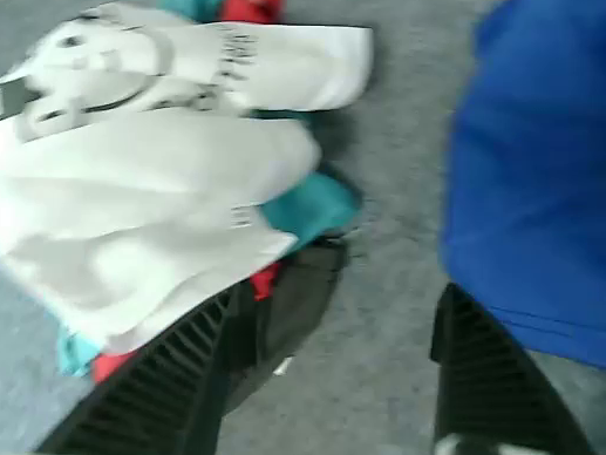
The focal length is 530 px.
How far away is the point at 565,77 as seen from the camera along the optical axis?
0.864 ft

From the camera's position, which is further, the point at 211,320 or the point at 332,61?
the point at 332,61

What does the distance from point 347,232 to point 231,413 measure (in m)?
0.14

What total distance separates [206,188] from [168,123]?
33mm

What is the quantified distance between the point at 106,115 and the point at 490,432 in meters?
0.20

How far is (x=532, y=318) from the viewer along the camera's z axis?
0.26 m

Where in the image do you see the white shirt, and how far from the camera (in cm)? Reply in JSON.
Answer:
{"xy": [136, 183], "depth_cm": 22.2}

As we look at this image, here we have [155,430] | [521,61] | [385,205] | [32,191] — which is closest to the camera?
[155,430]

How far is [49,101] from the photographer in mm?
224

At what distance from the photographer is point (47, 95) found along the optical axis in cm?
22.5

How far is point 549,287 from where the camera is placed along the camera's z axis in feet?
0.84

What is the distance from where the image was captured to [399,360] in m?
0.29

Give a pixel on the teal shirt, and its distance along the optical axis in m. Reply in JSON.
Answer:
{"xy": [317, 208], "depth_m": 0.285}

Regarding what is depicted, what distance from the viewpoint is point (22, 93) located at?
0.743 ft

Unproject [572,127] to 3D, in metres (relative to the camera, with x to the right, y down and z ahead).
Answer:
(0.130, -0.049, 0.260)

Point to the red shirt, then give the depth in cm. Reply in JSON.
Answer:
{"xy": [252, 5], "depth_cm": 33.3}

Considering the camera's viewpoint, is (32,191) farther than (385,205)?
No

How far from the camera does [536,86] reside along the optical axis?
270 mm

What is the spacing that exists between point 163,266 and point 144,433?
0.16 meters

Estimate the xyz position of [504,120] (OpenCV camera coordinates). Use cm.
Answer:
(10.4, -5.6, 27.6)
